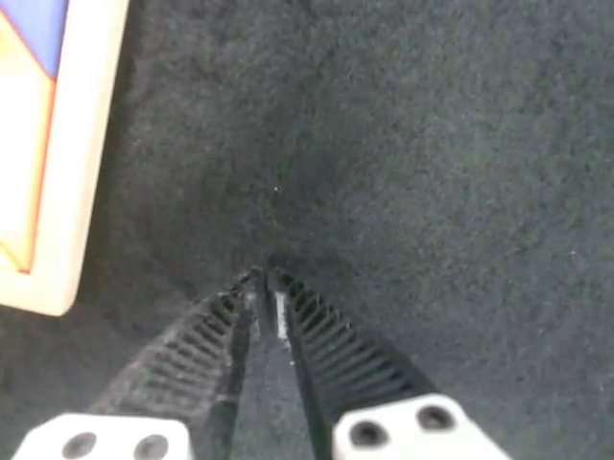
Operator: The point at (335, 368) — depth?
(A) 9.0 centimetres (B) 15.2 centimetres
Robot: A
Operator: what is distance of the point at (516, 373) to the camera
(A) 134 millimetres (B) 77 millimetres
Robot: A
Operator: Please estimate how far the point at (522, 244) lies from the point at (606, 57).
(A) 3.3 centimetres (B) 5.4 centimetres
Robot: B
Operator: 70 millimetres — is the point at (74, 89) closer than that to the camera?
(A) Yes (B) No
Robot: B
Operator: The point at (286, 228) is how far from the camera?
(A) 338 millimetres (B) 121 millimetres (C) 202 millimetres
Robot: B
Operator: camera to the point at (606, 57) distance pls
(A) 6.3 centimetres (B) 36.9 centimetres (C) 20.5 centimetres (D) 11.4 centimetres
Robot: D
